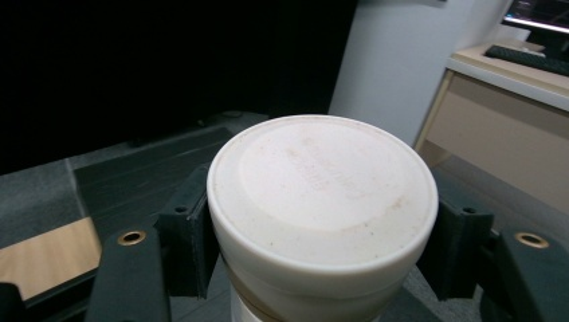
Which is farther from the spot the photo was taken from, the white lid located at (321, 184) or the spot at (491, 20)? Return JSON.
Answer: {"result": "spot at (491, 20)"}
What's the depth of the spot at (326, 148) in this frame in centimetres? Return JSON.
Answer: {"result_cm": 8.4}
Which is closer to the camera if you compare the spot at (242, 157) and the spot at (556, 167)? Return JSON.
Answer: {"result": "spot at (242, 157)"}
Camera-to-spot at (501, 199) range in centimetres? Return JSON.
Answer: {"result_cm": 158.0}
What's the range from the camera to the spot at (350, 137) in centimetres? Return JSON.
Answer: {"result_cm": 8.8}
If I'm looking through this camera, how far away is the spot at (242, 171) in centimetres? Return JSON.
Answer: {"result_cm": 7.5}
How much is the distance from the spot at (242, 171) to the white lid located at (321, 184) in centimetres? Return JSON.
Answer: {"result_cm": 2.0}
